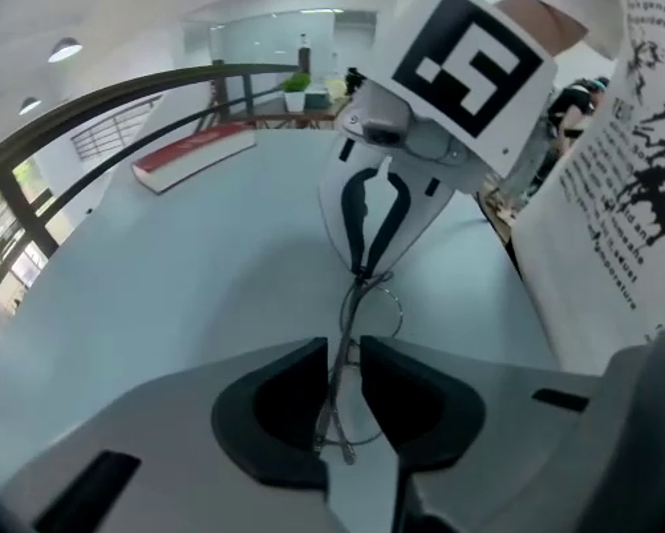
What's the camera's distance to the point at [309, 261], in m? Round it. The depth is 0.22m.
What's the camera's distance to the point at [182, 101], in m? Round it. The depth is 1.89m.
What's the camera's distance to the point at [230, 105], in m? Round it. The depth is 0.96m.
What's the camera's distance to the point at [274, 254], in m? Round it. The depth is 0.23m.
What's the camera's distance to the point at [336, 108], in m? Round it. The depth is 0.91m.
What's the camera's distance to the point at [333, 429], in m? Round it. The depth is 0.13m.
